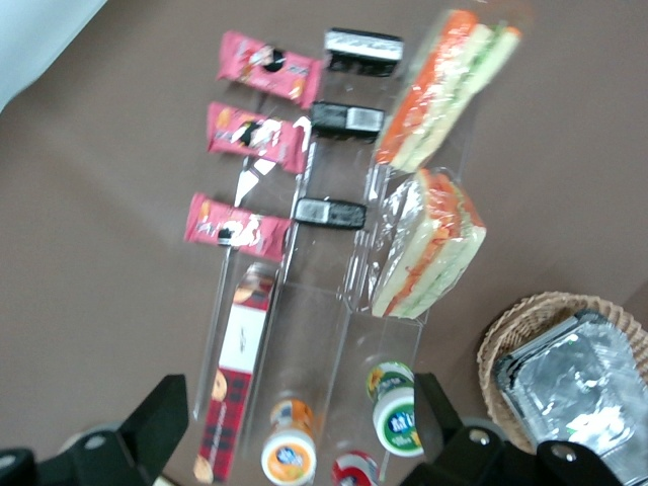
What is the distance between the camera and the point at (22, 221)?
approximately 528 millimetres
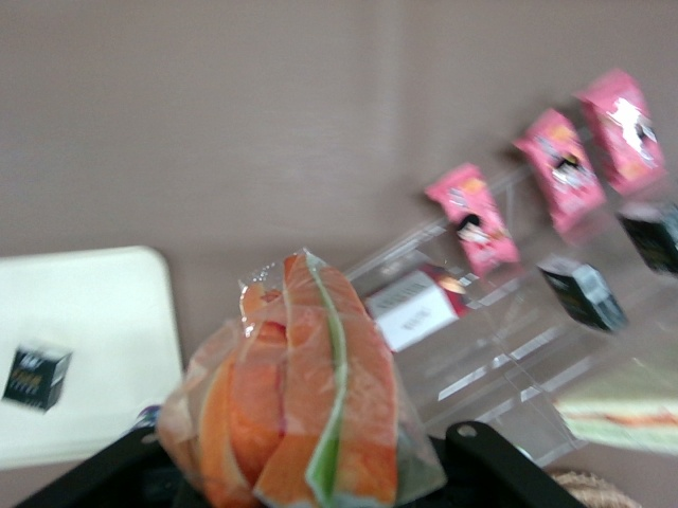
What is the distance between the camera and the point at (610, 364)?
approximately 545 millimetres
